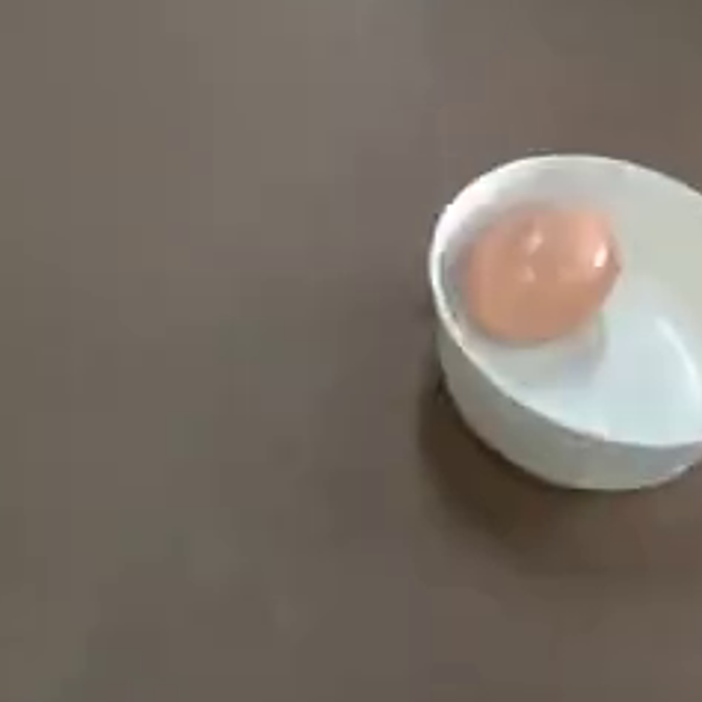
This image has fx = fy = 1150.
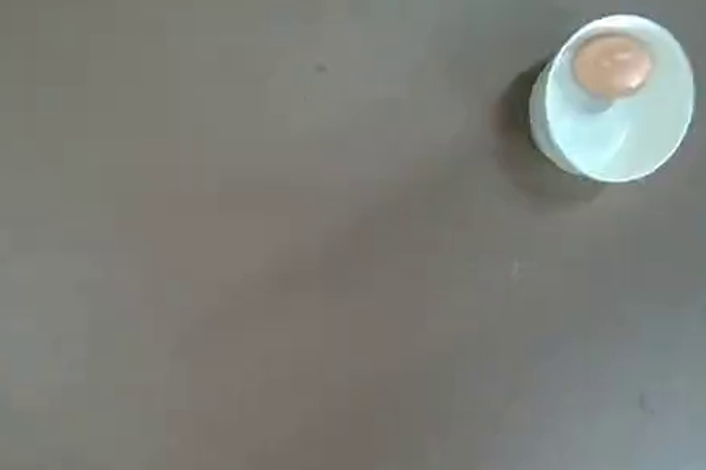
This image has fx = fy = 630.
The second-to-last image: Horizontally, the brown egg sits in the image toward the right.
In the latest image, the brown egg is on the right.
